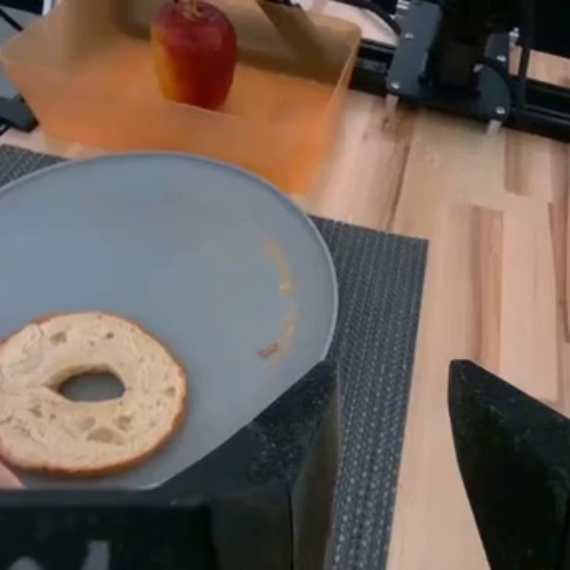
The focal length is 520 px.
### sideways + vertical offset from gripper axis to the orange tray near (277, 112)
left by 8.2 centimeters; up by 4.2 centimeters

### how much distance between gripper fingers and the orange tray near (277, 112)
43.6 centimeters

